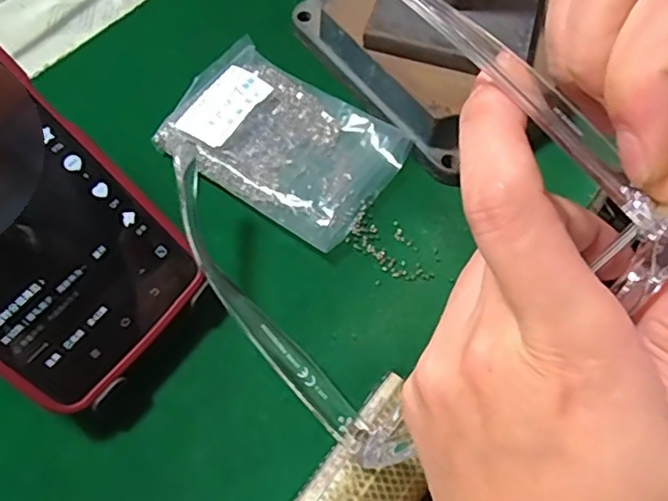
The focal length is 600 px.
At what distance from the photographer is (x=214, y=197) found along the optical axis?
290mm

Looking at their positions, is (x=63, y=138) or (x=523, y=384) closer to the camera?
(x=523, y=384)

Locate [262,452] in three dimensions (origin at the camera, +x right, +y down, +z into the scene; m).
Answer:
(-0.028, 0.081, 0.240)

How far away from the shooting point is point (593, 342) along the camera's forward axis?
0.411 feet

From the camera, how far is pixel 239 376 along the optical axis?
25.4cm

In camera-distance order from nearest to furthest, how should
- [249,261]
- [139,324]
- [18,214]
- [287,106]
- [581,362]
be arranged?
[581,362] < [18,214] < [139,324] < [249,261] < [287,106]

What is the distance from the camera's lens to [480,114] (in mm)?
139

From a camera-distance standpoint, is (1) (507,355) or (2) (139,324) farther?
(2) (139,324)

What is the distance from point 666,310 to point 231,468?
172 millimetres

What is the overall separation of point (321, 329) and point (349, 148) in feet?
0.323

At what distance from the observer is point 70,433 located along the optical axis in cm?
24.3

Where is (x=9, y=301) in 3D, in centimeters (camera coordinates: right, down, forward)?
(-11.4, 1.8, 21.7)

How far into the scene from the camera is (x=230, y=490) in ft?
0.766

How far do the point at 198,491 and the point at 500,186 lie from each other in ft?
0.577

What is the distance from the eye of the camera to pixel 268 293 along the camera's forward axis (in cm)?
27.2

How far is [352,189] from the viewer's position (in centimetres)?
29.7

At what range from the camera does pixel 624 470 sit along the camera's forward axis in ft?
0.409

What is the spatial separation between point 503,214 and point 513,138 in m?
0.019

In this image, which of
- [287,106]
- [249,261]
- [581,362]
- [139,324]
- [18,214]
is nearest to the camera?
[581,362]

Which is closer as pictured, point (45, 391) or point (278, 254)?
point (45, 391)

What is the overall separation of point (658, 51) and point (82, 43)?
31.8 centimetres

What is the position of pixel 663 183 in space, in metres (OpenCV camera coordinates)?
(0.070, -0.014, 0.124)

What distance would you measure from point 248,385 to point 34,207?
107 millimetres
